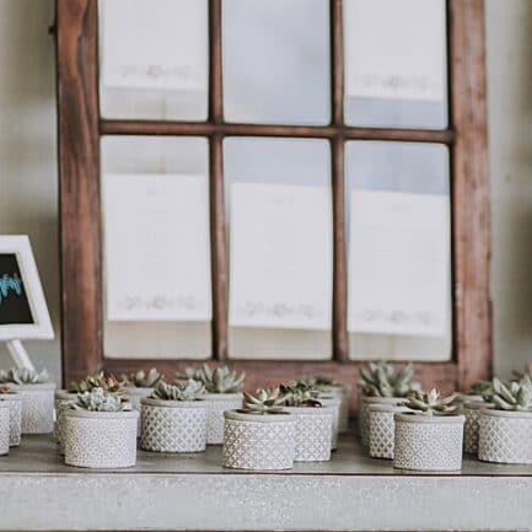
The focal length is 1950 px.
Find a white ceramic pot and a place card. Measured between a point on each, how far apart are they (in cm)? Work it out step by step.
White ceramic pot: pixel (100, 439), depth ≈ 181.7 cm
Place card: pixel (391, 31), depth ≈ 220.7 cm
Gap across the image ≈ 51.0 cm
Depth gap = 220.7 − 181.7 = 39.0 cm
Total distance = √(gap across the image² + depth gap²) = √(51.0² + 39.0²) = 64.2 cm
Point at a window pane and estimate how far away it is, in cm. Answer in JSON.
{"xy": [398, 252], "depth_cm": 220.9}
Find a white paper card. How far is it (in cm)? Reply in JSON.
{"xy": [156, 248], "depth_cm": 215.9}
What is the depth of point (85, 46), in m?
2.13
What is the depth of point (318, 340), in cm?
220.0
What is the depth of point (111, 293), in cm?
214.7
